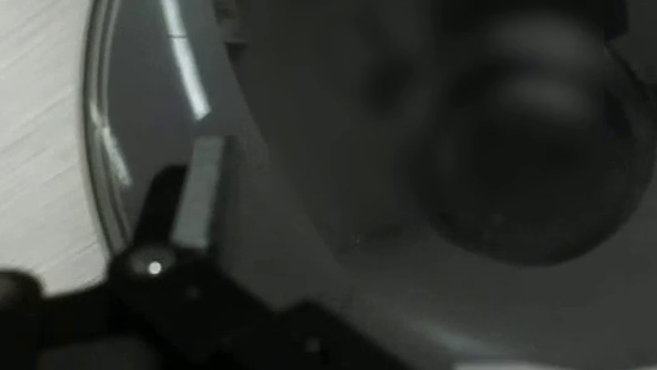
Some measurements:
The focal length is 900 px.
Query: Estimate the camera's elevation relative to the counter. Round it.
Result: 14 inches
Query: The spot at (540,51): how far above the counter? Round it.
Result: 6 inches
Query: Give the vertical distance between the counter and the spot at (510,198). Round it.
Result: 6 inches
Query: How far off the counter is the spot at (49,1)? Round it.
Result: 0 inches
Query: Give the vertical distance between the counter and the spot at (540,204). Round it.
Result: 6 inches
